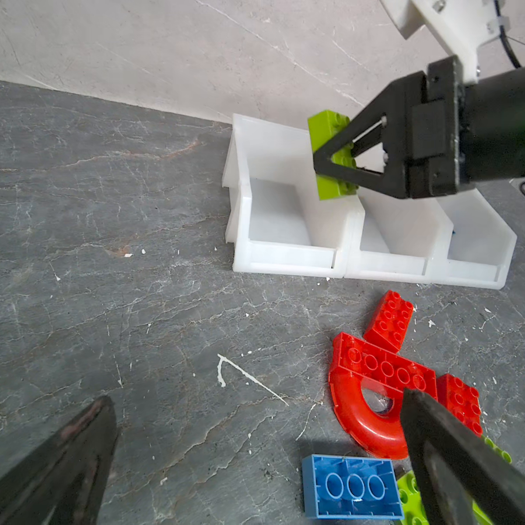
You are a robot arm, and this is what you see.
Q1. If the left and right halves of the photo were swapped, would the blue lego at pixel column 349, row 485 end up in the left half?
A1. yes

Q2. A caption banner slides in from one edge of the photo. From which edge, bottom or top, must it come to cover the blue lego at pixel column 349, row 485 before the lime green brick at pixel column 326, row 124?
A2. bottom

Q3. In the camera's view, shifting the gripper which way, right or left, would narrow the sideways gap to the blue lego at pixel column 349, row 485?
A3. right

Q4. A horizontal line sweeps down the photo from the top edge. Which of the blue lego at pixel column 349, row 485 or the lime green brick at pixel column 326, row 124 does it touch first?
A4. the lime green brick

